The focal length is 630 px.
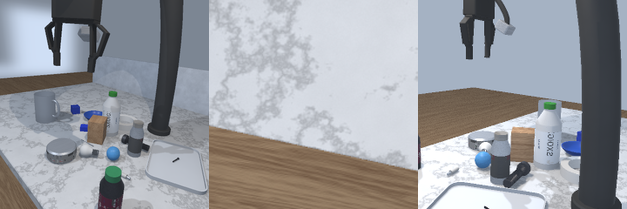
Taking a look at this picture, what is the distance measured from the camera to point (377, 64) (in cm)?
37.0

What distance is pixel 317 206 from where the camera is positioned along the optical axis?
1.325m

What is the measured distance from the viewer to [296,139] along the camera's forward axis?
1.271 ft

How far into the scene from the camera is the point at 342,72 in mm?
369
